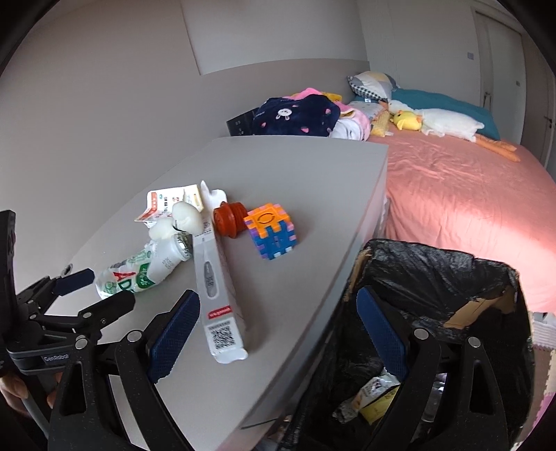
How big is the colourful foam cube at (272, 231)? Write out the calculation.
Real span: about 5.4 cm
Edge pixels: (261, 206), (283, 254)
Span in pixels = sqrt((283 - 261)^2 + (254 - 206)^2) = 53 px
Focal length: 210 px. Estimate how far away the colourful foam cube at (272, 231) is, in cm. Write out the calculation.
Depth = focal length * real span / span in pixels = 210 * 5.4 / 53 = 21.4 cm
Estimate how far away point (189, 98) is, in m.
0.47
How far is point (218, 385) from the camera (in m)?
0.13
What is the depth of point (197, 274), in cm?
18.9
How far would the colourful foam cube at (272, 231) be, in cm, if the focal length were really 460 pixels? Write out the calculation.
Depth = focal length * real span / span in pixels = 460 * 5.4 / 53 = 46.9 cm
